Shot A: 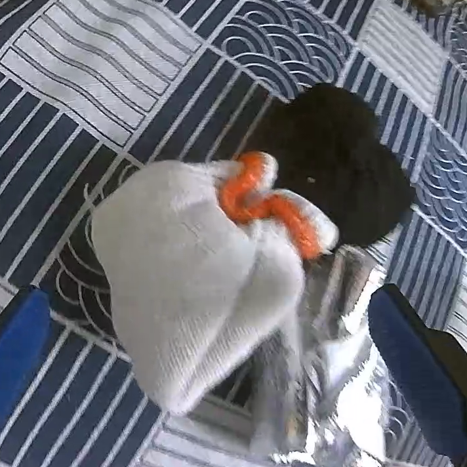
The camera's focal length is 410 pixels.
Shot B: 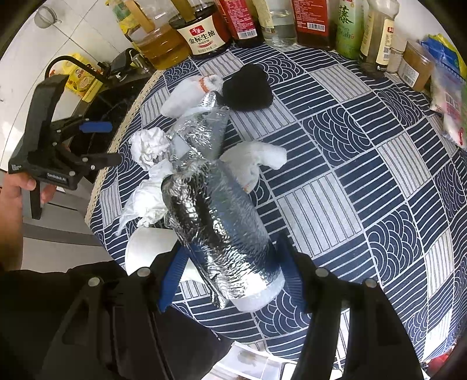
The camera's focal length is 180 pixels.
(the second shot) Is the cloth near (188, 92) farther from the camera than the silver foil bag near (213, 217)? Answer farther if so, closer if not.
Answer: farther
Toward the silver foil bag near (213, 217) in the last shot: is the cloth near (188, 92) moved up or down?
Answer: down
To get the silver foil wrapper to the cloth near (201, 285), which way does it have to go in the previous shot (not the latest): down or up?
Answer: up
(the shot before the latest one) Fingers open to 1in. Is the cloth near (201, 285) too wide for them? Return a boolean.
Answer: true
